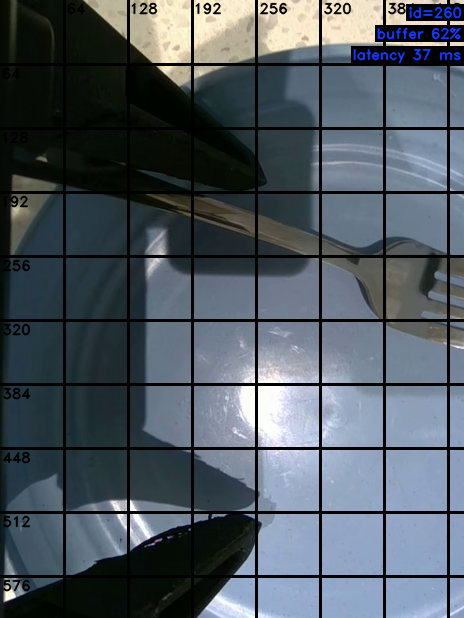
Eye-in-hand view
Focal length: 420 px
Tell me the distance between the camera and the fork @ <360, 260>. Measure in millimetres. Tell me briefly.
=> Looks like 122 millimetres.
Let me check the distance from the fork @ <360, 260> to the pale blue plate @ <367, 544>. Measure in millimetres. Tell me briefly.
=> Approximately 88 millimetres.
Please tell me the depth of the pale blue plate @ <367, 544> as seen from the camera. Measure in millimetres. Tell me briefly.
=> Roughly 129 millimetres.
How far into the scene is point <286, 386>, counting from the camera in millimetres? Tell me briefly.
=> About 129 millimetres.
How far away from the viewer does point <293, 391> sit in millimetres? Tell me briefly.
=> Roughly 129 millimetres from the viewpoint.
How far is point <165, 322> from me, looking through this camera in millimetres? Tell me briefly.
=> I'd say 128 millimetres.
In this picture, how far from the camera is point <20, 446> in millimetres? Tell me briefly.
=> About 118 millimetres from the camera.
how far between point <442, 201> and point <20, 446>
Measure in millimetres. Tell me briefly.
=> ~142 millimetres
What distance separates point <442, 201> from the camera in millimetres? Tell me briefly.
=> Somewhere near 124 millimetres.
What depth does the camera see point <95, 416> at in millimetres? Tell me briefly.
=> 127 millimetres.
